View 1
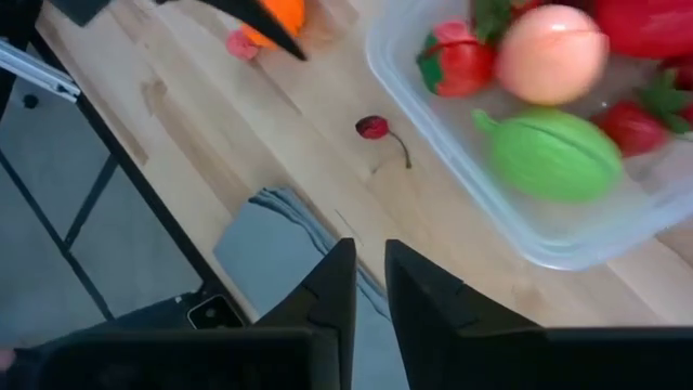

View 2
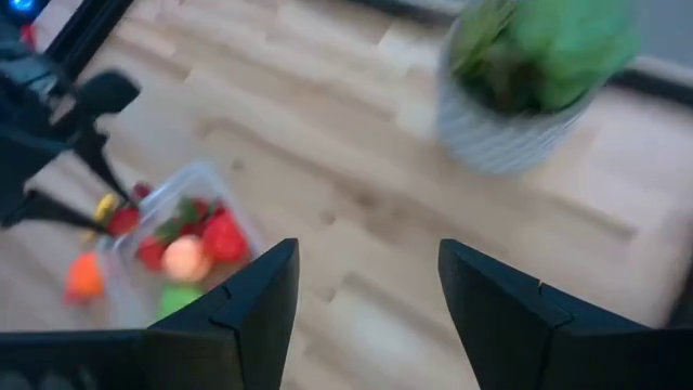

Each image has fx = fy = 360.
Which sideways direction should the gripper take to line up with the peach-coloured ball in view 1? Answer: Right.
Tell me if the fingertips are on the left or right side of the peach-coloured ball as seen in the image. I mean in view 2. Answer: Right.
